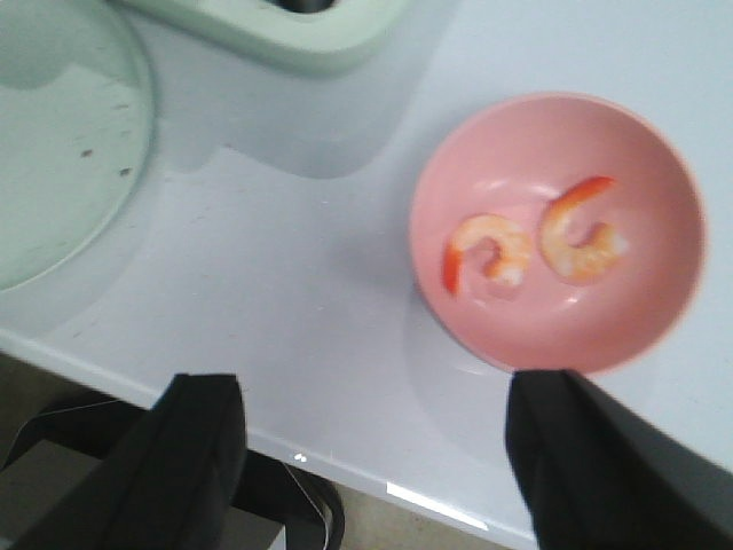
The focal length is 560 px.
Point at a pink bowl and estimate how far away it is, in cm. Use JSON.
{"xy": [525, 149], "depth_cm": 28.1}
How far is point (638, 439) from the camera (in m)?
0.081
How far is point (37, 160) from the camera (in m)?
0.302
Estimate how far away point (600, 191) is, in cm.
28.9
